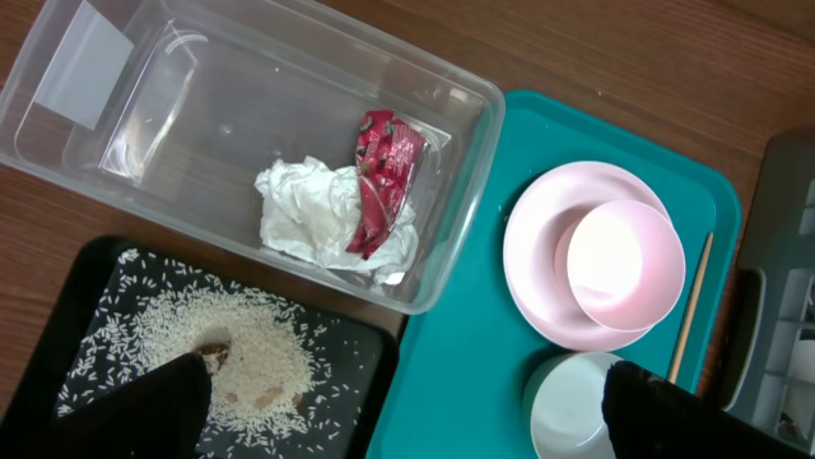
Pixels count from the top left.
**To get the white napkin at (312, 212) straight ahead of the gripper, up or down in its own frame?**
Down.

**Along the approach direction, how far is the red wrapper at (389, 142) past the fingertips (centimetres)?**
28.6 centimetres.

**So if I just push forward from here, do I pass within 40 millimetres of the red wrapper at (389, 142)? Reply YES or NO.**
YES.

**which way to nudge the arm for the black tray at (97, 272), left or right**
Left.

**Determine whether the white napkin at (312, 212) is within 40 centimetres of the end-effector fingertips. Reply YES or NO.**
YES.

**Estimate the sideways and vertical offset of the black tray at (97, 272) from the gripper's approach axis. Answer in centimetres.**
Left: 26.8 centimetres / down: 11.5 centimetres.

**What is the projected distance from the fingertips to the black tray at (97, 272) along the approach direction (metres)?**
0.230 metres.

